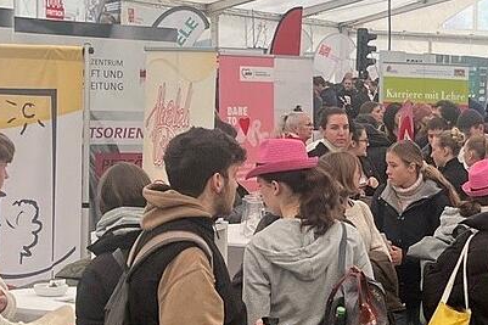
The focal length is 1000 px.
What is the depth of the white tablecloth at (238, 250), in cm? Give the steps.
Edges: (234, 224), (233, 277)
Actual span ~ 24.9 cm
Span in the image = sqrt((234 - 233)**2 + (277 - 224)**2) = 53 px
Depth = focal length * actual span / span in the image = 1000 * 24.9 / 53 = 469.8 cm
